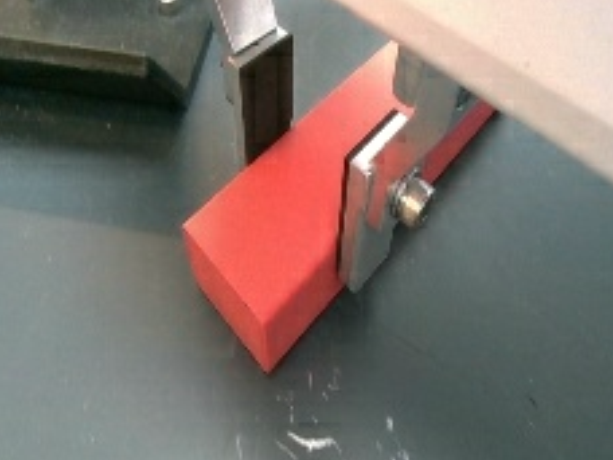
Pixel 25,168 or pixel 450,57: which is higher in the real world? pixel 450,57
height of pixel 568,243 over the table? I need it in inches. 0
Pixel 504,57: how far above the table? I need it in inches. 4
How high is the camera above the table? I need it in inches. 5
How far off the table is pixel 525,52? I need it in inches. 4
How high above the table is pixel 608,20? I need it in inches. 4
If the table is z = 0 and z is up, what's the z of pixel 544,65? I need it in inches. 4
